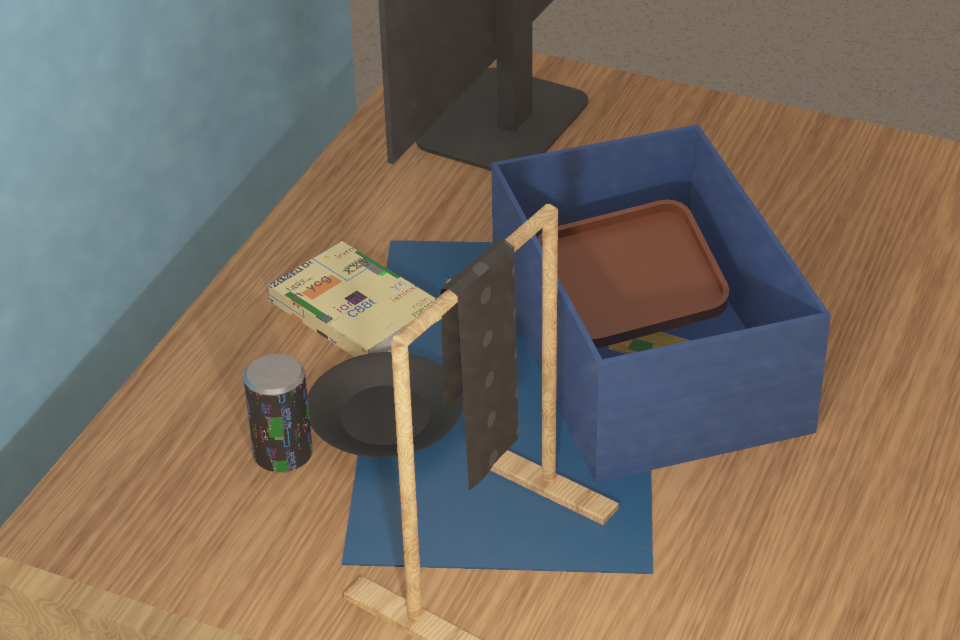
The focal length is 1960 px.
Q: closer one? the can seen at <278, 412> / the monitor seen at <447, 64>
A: Closer: the can
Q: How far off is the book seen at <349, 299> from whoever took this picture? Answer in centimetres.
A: 234 cm.
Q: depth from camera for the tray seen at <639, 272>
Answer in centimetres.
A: It's 227 cm away.
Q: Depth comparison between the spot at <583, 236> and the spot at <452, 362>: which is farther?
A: I think the spot at <583, 236>.
